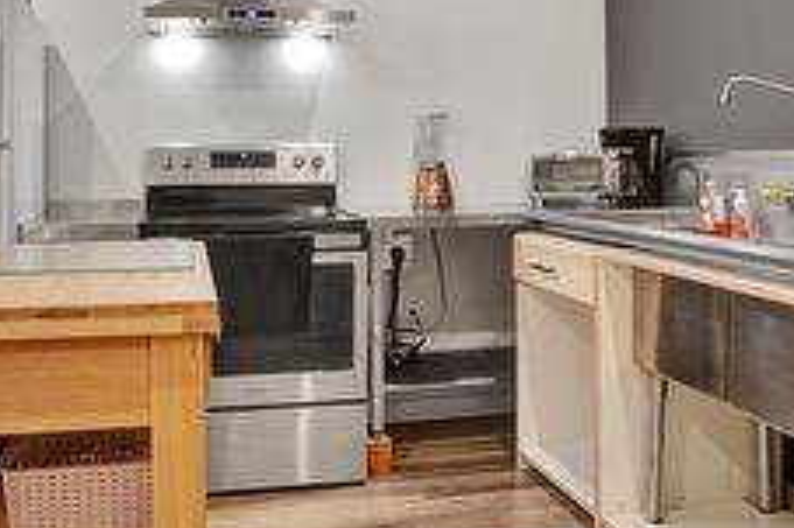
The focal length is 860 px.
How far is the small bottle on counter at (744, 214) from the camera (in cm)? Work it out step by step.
Opposite edges: (738, 183), (746, 239)
Physical span ≈ 16.0 cm
Span in the image = √((746 − 738)² + (239 − 183)²) = 57 px
Depth = focal length × physical span ÷ span in the image = 860 × 16.0 ÷ 57 = 241.4 cm
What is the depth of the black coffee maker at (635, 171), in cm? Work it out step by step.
Opposite edges: (631, 126), (631, 207)
Physical span ≈ 30.1 cm
Span in the image = 207 − 126 = 81 px
Depth = focal length × physical span ÷ span in the image = 860 × 30.1 ÷ 81 = 319.6 cm
